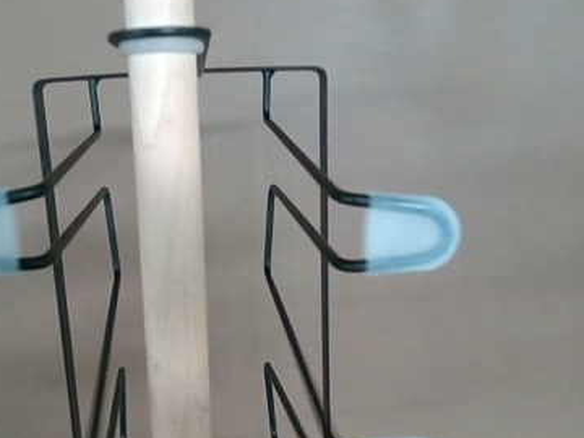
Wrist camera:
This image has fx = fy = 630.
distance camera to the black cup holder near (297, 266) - 469 mm
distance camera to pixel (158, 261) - 120 mm
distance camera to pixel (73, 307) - 445 mm
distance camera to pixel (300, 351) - 474 mm
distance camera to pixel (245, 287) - 465 mm
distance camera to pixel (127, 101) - 431 mm
